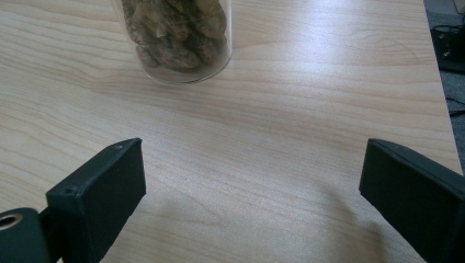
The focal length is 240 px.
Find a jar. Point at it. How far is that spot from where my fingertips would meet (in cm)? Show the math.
Where the fingertips would meet: pixel (250, 145), depth ≈ 11.2 cm
Jar: pixel (178, 30), depth ≈ 12.0 cm
Forward = object depth - fingertip depth = 12.0 - 11.2 = 0.8 cm
Right of the fingertips ≈ -3.6 cm
Down from the fingertips ≈ -5.8 cm
Straight-line distance = √(forward² + right² + down²) = √(0.8² + (-3.6)² + (-5.8)²) = 6.9 cm
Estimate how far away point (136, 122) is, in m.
0.133
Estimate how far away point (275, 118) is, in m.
0.132
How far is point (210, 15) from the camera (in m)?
0.123
